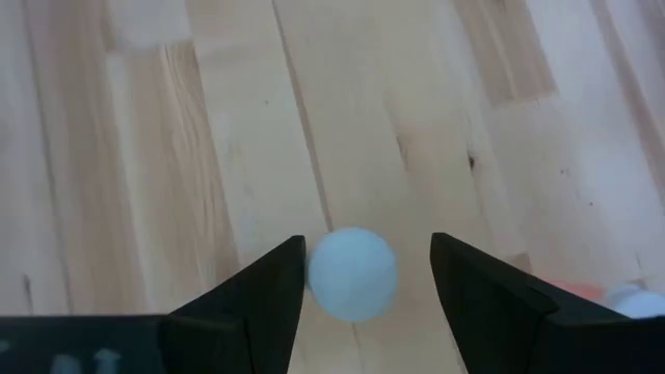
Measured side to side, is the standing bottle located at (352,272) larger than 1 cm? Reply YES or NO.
YES

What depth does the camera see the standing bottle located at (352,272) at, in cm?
9.5 cm

